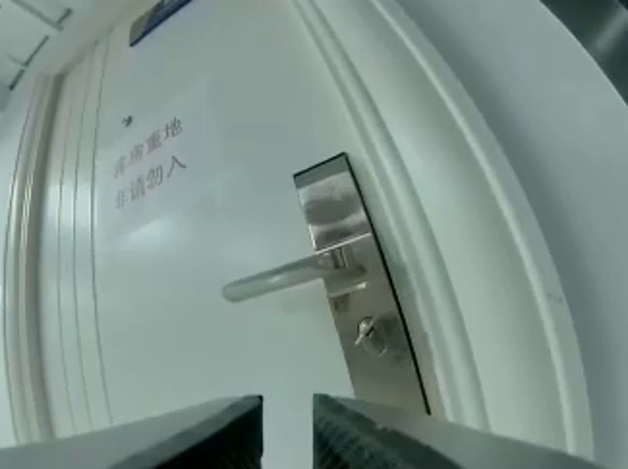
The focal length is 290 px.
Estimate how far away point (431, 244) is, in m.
0.248
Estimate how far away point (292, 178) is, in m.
0.358
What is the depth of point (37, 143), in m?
0.714
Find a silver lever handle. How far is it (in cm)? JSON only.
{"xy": [329, 267], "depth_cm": 25.6}
